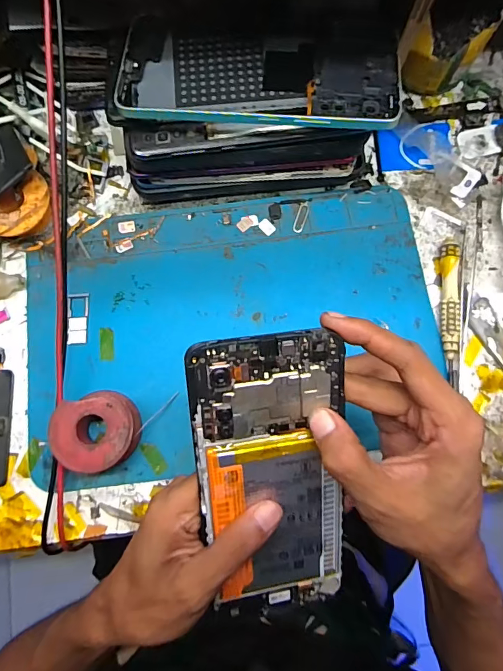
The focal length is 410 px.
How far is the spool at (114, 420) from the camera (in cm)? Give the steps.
Edges: (48, 432), (140, 432)
Physical span parallel to the image plane ~ 6.2 cm
Span in pixels = 140 - 48 = 92 px
Distance from the camera = focal length * physical span / span in pixels = 410 * 6.2 / 92 = 27.6 cm
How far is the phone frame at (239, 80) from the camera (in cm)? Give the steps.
Edges: (119, 65), (400, 76)
Physical span parallel to the image plane ~ 17.2 cm
Span in pixels = sqrt((400 - 119)**2 + (76 - 65)**2) = 281 px
Distance from the camera = focal length * physical span / span in pixels = 410 * 17.2 / 281 = 25.1 cm
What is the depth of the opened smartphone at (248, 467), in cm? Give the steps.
Edges: (262, 335), (291, 603)
Physical span parallel to the image plane ~ 13.8 cm
Span in pixels = sqrt((291 - 262)**2 + (603 - 335)**2) = 270 px
Distance from the camera = focal length * physical span / span in pixels = 410 * 13.8 / 270 = 21.0 cm
